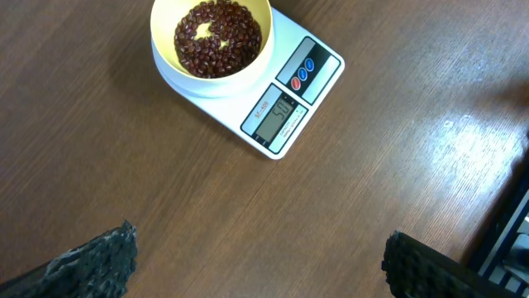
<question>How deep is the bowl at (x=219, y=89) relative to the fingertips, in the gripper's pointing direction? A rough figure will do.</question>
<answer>22 centimetres</answer>
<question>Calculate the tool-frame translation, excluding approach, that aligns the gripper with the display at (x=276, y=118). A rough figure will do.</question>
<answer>right 1 centimetre and down 4 centimetres</answer>
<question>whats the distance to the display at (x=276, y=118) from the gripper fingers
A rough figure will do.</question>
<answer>23 centimetres</answer>
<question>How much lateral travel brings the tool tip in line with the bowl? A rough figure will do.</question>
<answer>left 5 centimetres</answer>
